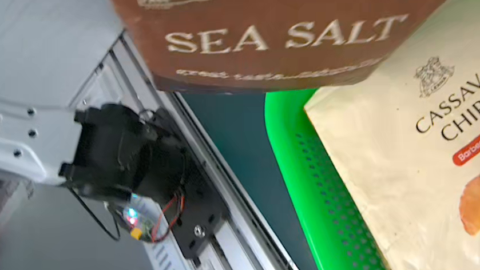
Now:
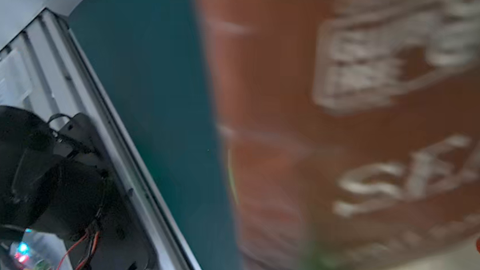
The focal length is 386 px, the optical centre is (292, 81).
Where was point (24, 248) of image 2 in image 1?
[132, 212]
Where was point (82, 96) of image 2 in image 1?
[160, 95]
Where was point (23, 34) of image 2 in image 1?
[110, 53]
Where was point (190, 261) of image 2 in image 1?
[254, 211]
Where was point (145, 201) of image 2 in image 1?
[216, 169]
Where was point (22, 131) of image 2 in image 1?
[121, 118]
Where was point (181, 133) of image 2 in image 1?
[237, 114]
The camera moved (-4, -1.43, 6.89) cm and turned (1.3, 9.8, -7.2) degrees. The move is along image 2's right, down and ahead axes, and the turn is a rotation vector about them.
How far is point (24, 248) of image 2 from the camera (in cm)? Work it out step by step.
Match in image 1: (132, 212)
Lens distortion: small, but non-square pixels can throw off triangulation
Estimated depth ≈ 36.2 cm
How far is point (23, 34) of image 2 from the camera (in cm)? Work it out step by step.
Match in image 1: (110, 53)
Lens distortion: small
Corrected for the turn = (110, 53) rotated by (-1.3, -9.8, 7.2) degrees = (27, 30)
Disparity in x = 27 − 23 = 4 px, too small to triangulate
Estimated depth ≈ 56.0 cm
